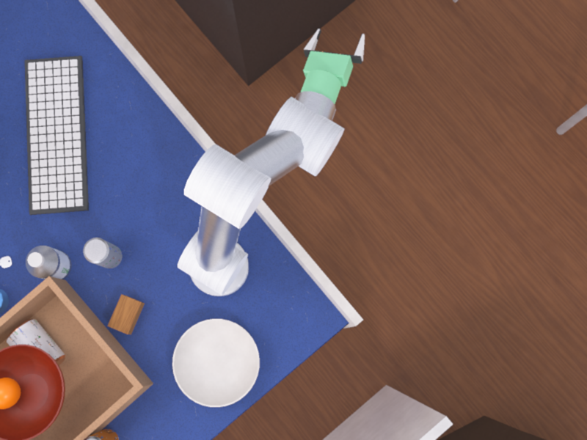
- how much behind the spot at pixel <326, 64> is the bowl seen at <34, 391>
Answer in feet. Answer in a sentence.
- It's 0.7 ft farther away.
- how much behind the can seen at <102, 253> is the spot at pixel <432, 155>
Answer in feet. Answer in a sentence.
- It's 3.7 ft farther away.
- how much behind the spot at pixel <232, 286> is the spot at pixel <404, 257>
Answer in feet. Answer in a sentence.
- It's 3.2 ft farther away.
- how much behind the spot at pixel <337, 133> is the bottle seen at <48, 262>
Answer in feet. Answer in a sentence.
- It's 1.0 ft farther away.
